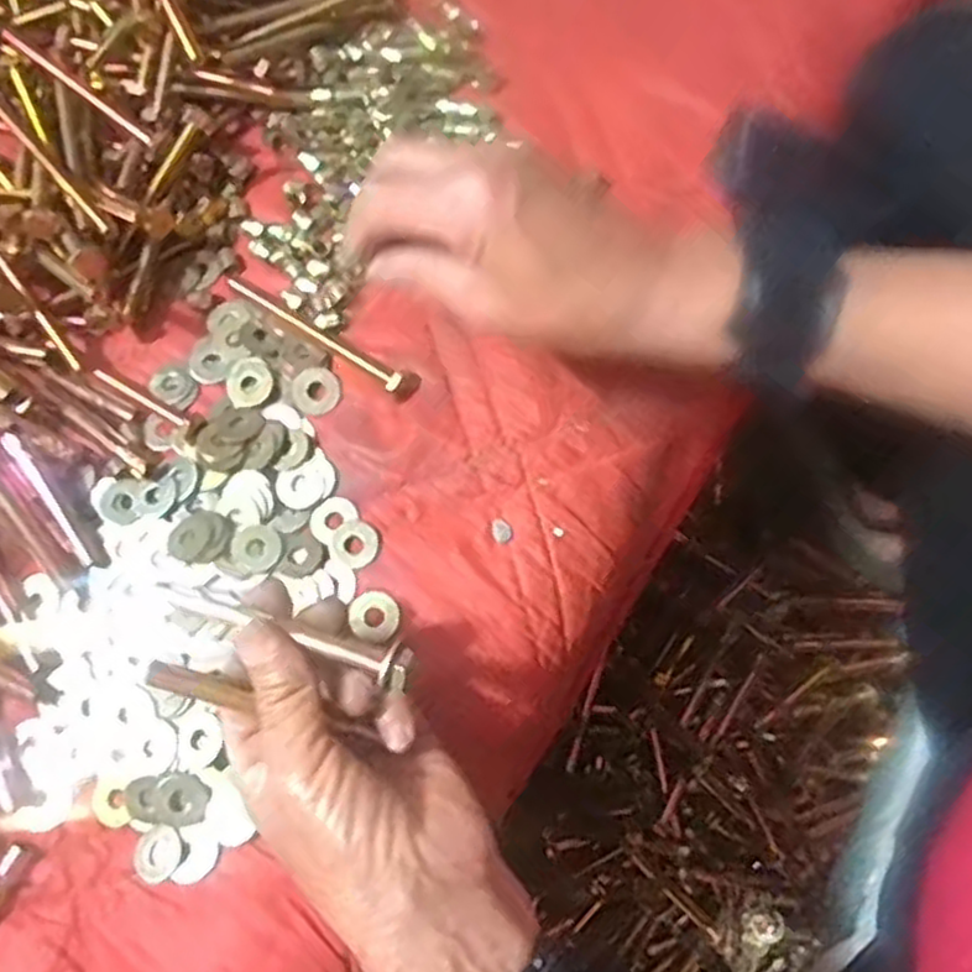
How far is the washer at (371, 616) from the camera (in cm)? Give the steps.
Edges: (348, 616), (401, 616)
Real size: about 2.3 cm
Apparent size = 401 - 348 = 53 px
Focal length: about 860 px
Depth = focal length * real size / apparent size = 860 * 2.3 / 53 = 37.3 cm
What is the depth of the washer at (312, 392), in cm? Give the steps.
Edges: (289, 392), (341, 392)
Real size: about 2.4 cm
Apparent size = 341 - 289 = 52 px
Depth = focal length * real size / apparent size = 860 * 2.4 / 52 = 39.7 cm
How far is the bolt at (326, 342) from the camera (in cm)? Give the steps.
Edges: (226, 282), (417, 389)
Real size: about 10.2 cm
Apparent size = sqrt((417 - 226)^2 + (389 - 282)^2) = 219 px
Depth = focal length * real size / apparent size = 860 * 10.2 / 219 = 40.1 cm
